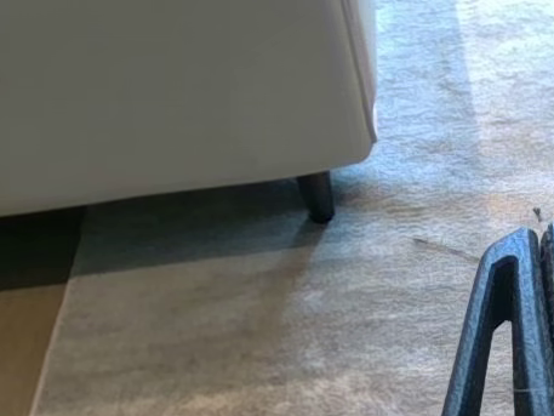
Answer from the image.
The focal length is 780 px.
Prompt: At what distance from the camera does the surface at (181, 267) appear?
Response: 1.083 metres

Prompt: I'd like the distance from the camera to the surface at (169, 375).
Response: 0.964 metres

Prompt: What distance separates the surface at (230, 85) from the camera?
Response: 0.865 metres

Prompt: depth of the surface at (543, 132)
Response: 1.097 metres

Prompt: distance from camera to the surface at (114, 158)?
Response: 0.948 metres

